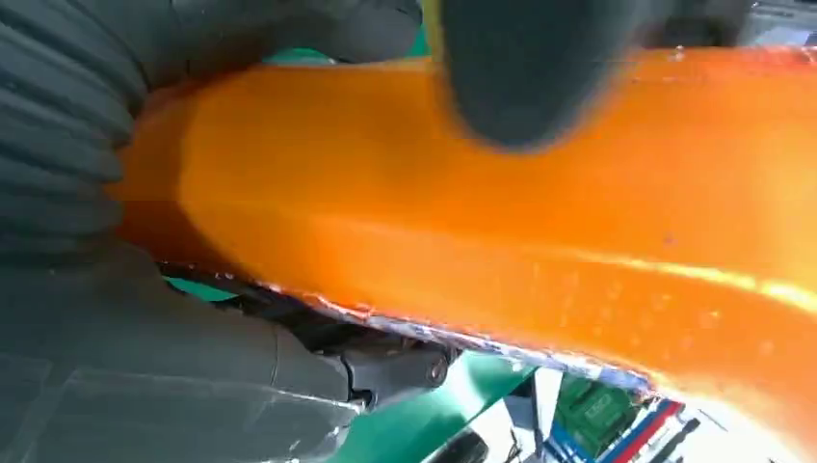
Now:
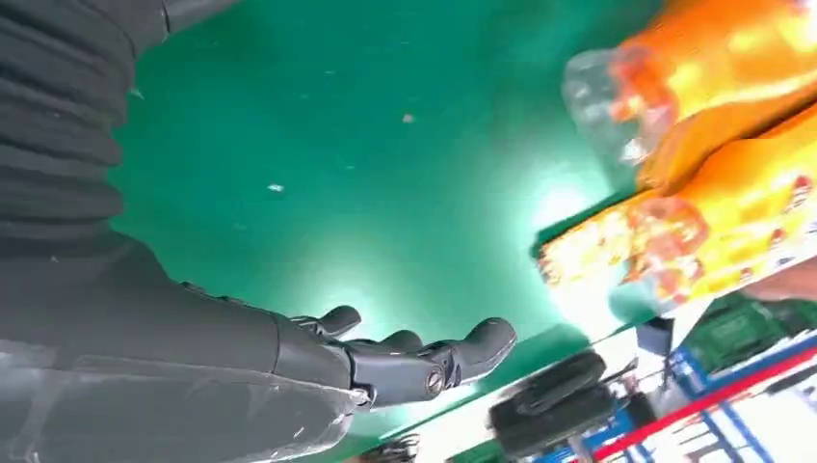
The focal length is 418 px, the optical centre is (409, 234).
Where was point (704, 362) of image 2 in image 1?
[587, 446]
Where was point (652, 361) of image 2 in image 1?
[527, 439]
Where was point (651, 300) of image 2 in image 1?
[507, 373]
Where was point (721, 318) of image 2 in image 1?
[589, 400]
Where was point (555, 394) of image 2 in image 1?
out of view
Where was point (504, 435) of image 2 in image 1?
out of view
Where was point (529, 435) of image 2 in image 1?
out of view
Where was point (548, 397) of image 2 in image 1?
out of view
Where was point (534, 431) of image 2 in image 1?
out of view
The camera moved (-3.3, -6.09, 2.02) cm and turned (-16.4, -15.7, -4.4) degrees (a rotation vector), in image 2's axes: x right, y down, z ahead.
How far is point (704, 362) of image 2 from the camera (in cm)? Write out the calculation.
Match in image 1: (587, 446)
Lens distortion: small
Without the rotation = (587, 446) rotated by (16.4, 15.7, 4.4) degrees = (700, 350)
Disparity in y = 350 − 362 = -12 px
Pixels from centre = 350 − 234 = 116 px
Depth = (focal length × move down − pixels from centre × move ahead) / disparity = (418 × (-6.09) − 116 × 2.02) / (-12) = (-2545.62 − 234.32) / (-12) = -2779.94 / (-12) = 231.7 cm
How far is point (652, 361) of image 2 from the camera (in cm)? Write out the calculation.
Match in image 1: (527, 439)
Lens distortion: small
Without the rotation = (527, 439) rotated by (16.4, 15.7, 4.4) degrees = (633, 332)
Disparity in y = 332 − 361 = -29 px
Pixels from centre = 332 − 234 = 98 px
Depth = (focal length × move down − pixels from centre × move ahead) / disparity = (418 × (-6.09) − 98 × 2.02) / (-29) = (-2545.62 − 197.96) / (-29) = -2743.58 / (-29) = 94.6 cm
